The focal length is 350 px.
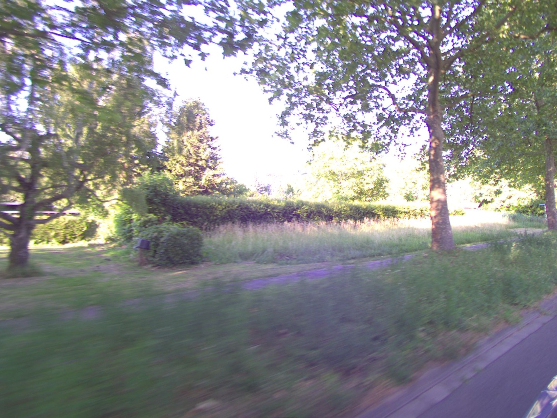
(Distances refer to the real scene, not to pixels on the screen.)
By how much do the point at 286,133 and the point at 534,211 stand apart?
55.4 metres

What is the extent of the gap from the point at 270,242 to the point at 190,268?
4605 mm

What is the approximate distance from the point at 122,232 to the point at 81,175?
746 cm

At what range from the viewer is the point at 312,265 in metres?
14.6

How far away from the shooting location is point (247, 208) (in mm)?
22946

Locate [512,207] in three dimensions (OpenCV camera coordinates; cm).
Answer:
(3874, -22, 5615)

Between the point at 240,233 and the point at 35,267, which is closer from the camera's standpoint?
the point at 35,267

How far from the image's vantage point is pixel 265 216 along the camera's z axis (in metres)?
24.0

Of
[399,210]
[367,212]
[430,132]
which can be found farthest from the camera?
[399,210]

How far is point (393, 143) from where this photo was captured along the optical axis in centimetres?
1754

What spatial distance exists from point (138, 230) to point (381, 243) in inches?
556

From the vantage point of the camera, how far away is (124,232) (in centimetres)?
2095

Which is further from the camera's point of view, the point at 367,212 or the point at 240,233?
the point at 367,212

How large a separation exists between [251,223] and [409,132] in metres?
11.2

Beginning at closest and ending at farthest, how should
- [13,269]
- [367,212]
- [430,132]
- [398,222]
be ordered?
[430,132] < [13,269] < [398,222] < [367,212]

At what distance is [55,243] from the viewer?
68.3ft

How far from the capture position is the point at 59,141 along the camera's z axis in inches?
504

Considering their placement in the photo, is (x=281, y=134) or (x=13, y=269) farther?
(x=281, y=134)

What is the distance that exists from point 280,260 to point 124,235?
1112 centimetres

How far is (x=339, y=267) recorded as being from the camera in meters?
14.1

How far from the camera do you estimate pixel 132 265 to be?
14.8 meters

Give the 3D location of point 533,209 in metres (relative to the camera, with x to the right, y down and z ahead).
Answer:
(40.36, 0.04, 53.55)

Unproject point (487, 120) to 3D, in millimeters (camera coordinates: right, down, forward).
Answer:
(8537, -3452, 13818)
